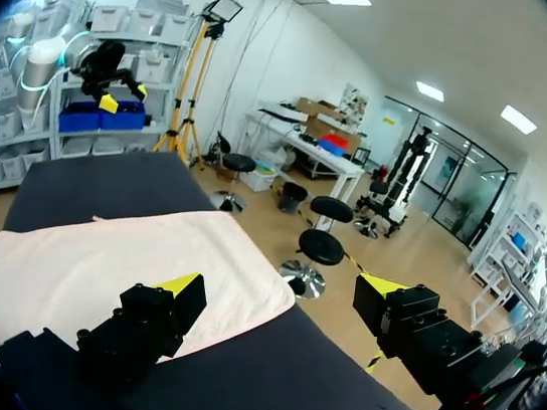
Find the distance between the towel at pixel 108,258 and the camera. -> It's about 323 millimeters away.
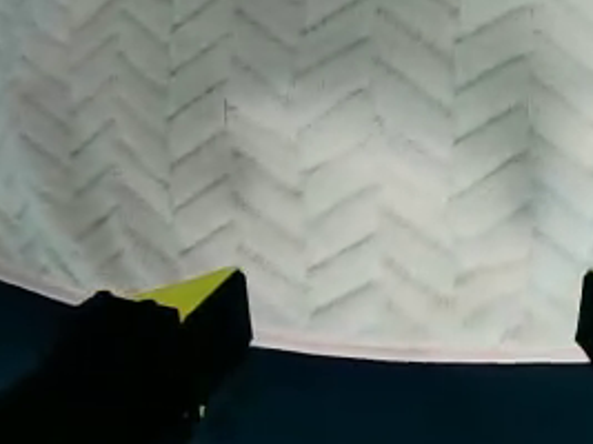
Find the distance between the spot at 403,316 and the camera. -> It's about 162 millimeters away.
